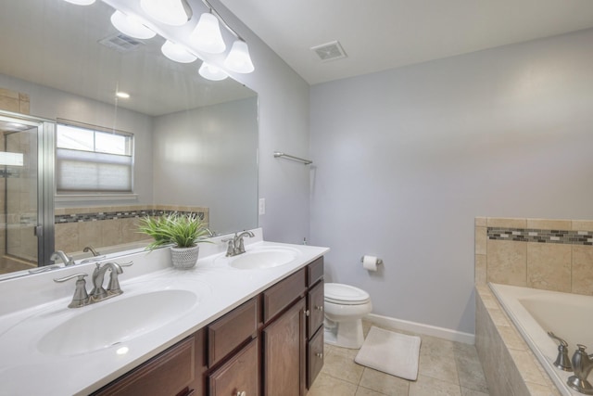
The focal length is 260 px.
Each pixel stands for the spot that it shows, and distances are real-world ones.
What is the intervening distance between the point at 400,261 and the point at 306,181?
1181 millimetres

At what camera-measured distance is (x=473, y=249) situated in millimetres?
2117

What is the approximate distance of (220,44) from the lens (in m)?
1.41

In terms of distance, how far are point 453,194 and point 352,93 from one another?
4.34 ft

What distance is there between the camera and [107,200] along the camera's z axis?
1099mm

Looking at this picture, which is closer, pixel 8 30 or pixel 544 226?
pixel 8 30

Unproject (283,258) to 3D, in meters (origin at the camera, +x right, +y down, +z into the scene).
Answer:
(-0.08, 0.39, 1.69)

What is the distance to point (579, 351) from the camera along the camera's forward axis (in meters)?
1.03

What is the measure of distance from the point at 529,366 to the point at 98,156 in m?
2.07

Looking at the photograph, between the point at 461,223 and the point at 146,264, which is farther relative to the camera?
the point at 461,223

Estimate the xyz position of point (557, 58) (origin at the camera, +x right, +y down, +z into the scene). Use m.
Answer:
(1.90, -1.01, 1.88)

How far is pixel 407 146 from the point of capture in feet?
7.63

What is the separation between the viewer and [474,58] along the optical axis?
6.89 feet

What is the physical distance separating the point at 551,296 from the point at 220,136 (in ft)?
8.32

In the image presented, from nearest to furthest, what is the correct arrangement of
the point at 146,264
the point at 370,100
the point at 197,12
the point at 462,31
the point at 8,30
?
the point at 8,30 → the point at 146,264 → the point at 197,12 → the point at 462,31 → the point at 370,100

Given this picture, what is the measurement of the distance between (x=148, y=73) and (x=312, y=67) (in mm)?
1536

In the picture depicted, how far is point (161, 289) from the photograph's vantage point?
1.00m

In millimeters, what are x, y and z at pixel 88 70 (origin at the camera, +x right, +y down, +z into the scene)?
(-825, -504, 1024)

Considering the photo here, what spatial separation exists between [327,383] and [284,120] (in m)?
2.01

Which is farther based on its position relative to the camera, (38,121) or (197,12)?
(197,12)

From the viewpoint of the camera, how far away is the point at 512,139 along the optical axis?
1.99 m

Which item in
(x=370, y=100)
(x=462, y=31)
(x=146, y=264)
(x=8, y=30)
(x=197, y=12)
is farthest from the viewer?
(x=370, y=100)

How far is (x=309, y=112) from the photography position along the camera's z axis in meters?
2.75
